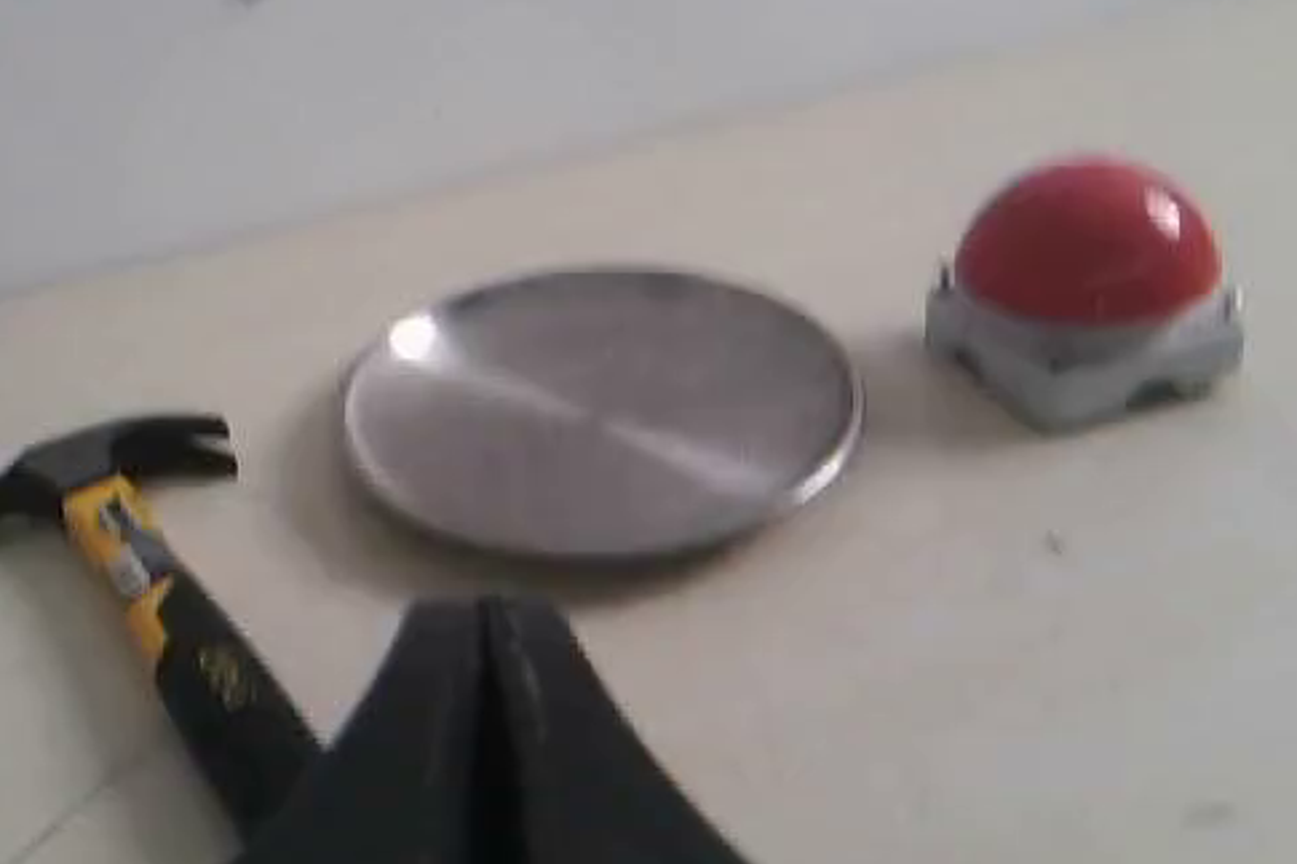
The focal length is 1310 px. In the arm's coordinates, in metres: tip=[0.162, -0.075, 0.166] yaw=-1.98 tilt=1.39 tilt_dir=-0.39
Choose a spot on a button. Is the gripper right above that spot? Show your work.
Button: pixel (1092, 276)
Spot straight below the gripper: below the image
Offset right in the image: about 0.204 m
Offset up in the image: about 0.332 m
Image right, in the arm's axes = (cos(yaw), sin(yaw)) = (cos(-1.98), sin(-1.98)) = (-0.398, -0.917)
Image up, in the arm's axes = (-sin(yaw), cos(yaw)) = (0.917, -0.398)
Move = offset right * image right + offset up * image up = 0.204 * (-0.398, -0.917) + 0.332 * (0.917, -0.398) = (0.223, -0.319) m
Goal = tip + move = (0.162, -0.075) + (0.223, -0.319) = (0.385, -0.394) m
Distance to move = sqrt(0.223^2 + (-0.319)^2) = 0.389 m
Lined up (within 0.02 m)? 0.389 >= 0.02, so no
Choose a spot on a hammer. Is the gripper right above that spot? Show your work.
Hammer: pixel (140, 576)
Spot straight below the gripper: below the image
Offset right in the image: about -0.130 m
Offset up in the image: about 0.244 m
Image right, in the arm's axes = (cos(yaw), sin(yaw)) = (cos(-1.98), sin(-1.98)) = (-0.398, -0.917)
Image up, in the arm's axes = (-sin(yaw), cos(yaw)) = (0.917, -0.398)
Move = offset right * image right + offset up * image up = -0.130 * (-0.398, -0.917) + 0.244 * (0.917, -0.398) = (0.275, 0.022) m
Goal = tip + move = (0.162, -0.075) + (0.275, 0.022) = (0.437, -0.053) m
Distance to move = sqrt(0.275^2 + 0.022^2) = 0.276 m
Lined up (within 0.02 m)? 0.276 >= 0.02, so no
